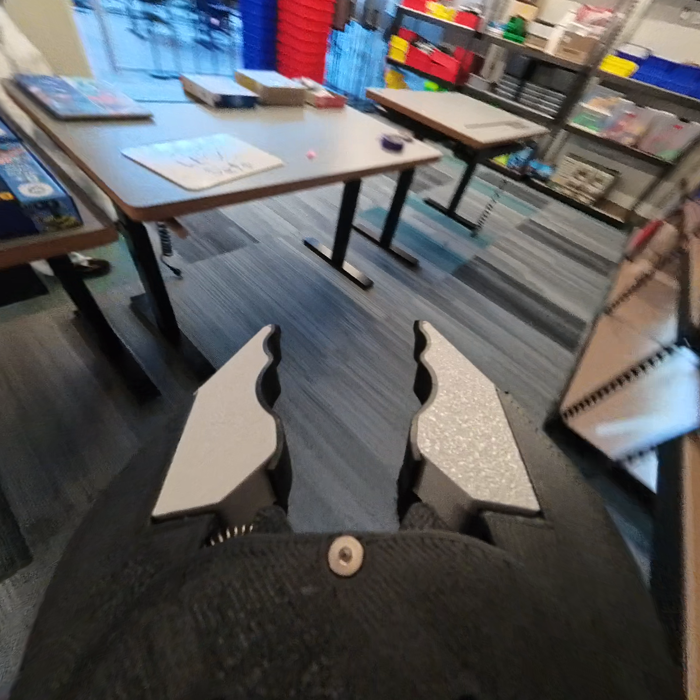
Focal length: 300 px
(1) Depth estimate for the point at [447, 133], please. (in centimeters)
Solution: About 148.0 cm.
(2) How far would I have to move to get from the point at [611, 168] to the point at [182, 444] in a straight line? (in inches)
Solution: About 211.9 in.
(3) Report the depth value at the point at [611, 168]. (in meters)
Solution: About 3.685 m.
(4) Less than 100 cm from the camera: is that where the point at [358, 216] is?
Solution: No.
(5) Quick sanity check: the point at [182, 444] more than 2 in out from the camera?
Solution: Yes.
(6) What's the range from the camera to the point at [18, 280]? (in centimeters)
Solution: About 55.4 cm.
